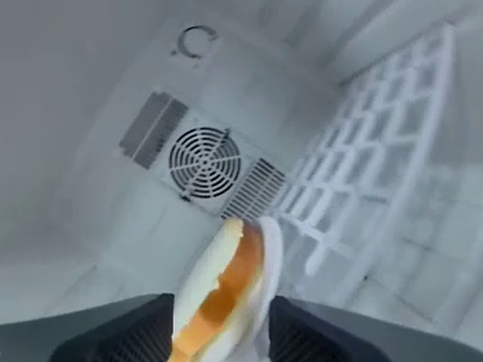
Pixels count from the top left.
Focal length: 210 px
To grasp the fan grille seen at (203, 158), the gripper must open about 8.1 centimeters.
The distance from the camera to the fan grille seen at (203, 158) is 23.2 centimeters.
